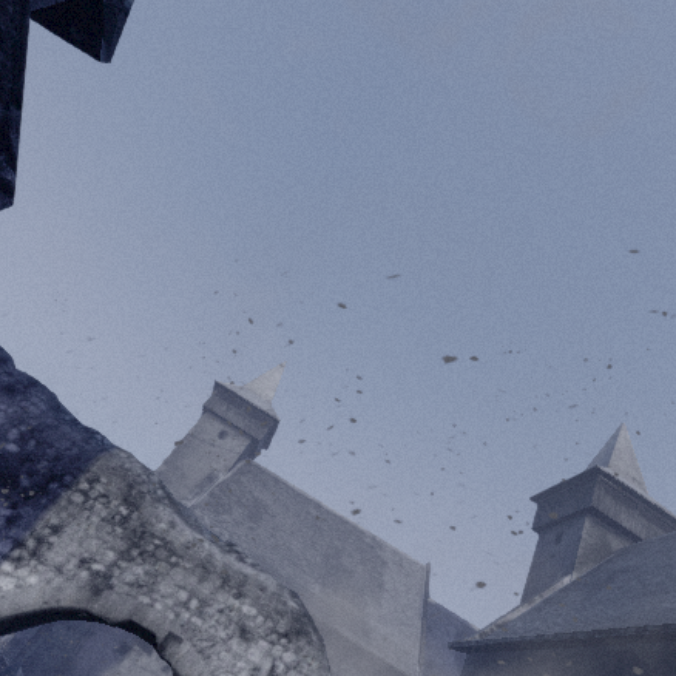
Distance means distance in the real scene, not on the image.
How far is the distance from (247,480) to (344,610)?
8.70 meters

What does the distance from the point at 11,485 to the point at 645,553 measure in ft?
56.1

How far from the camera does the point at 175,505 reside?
584 cm

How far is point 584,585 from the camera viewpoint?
14727 millimetres

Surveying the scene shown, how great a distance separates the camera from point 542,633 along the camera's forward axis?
11660 millimetres

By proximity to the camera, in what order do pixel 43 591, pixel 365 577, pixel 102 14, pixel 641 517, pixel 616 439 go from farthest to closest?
1. pixel 365 577
2. pixel 616 439
3. pixel 641 517
4. pixel 102 14
5. pixel 43 591

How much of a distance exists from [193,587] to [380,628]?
2099 cm

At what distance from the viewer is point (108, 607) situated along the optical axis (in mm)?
4765

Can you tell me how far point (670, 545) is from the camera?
14.1 metres

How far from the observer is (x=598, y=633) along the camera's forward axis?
9.34m

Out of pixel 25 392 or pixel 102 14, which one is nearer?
pixel 102 14

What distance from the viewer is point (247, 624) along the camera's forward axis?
4.84m

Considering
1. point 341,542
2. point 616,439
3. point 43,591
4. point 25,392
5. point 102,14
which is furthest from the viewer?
point 341,542

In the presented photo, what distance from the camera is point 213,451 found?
89.3 ft

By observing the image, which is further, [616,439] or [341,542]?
[341,542]

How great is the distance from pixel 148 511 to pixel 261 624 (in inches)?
66.8

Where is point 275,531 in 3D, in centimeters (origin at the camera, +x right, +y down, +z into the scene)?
(-309, 995, 2483)

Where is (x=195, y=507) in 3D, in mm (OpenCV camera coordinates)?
(-6756, 8210, 23726)

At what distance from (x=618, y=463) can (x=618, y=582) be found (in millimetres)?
8607

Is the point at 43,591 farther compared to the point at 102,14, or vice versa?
the point at 102,14

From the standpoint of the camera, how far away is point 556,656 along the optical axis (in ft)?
35.7

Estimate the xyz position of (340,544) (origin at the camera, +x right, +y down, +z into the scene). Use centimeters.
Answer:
(21, 1132, 2631)

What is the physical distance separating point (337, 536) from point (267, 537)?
14.5 ft
